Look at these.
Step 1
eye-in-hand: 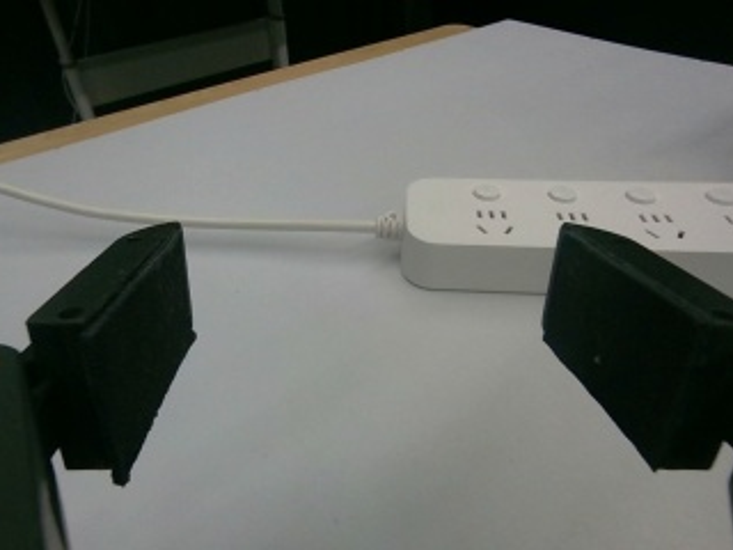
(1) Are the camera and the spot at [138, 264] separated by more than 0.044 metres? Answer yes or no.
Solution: yes
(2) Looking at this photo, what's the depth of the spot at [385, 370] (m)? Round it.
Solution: 0.23 metres
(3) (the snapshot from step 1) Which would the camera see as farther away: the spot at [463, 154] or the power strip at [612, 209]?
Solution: the spot at [463, 154]
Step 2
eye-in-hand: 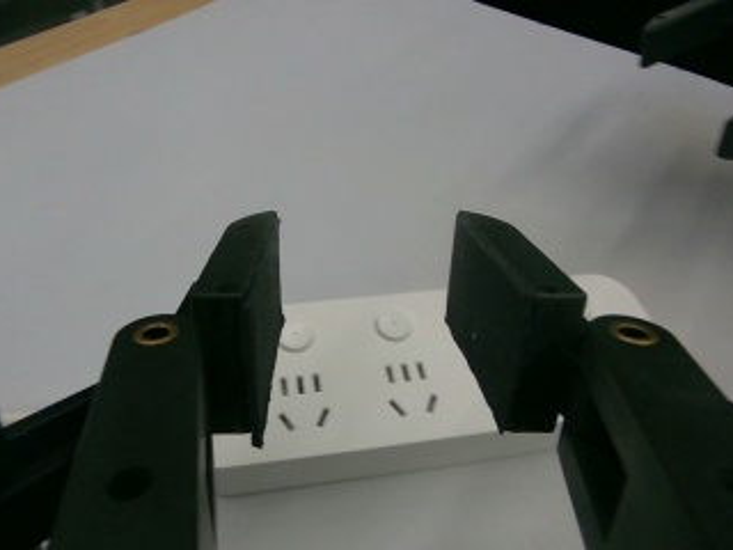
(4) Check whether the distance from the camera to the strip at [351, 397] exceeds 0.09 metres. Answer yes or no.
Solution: yes
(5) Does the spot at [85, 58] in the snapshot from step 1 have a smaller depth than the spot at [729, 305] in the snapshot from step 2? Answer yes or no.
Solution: no
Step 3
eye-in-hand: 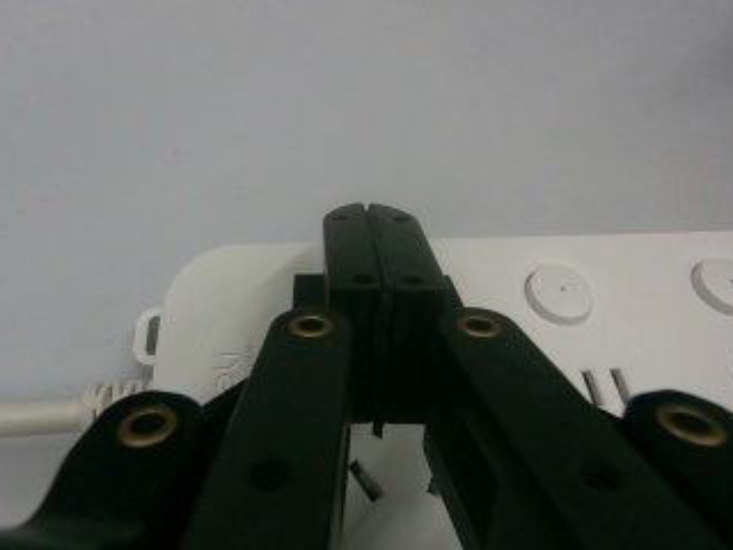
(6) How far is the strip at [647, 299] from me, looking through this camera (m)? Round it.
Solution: 0.12 metres
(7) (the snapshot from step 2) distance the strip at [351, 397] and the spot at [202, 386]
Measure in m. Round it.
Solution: 0.13 metres
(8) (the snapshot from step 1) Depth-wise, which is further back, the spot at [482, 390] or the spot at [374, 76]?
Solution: the spot at [374, 76]
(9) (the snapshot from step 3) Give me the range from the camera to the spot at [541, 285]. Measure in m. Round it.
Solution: 0.12 metres
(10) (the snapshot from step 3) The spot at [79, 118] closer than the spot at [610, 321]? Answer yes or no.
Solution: no
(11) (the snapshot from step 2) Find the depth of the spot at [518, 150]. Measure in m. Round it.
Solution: 0.35 metres
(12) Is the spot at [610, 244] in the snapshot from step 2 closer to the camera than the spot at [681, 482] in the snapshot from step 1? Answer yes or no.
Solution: no
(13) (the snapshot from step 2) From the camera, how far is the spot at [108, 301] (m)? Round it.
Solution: 0.25 metres
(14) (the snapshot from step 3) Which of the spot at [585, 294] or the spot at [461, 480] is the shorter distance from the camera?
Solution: the spot at [461, 480]
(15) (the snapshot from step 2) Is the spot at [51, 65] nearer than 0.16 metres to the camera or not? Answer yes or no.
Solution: no
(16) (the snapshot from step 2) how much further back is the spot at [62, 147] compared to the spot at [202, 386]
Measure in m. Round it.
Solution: 0.25 metres
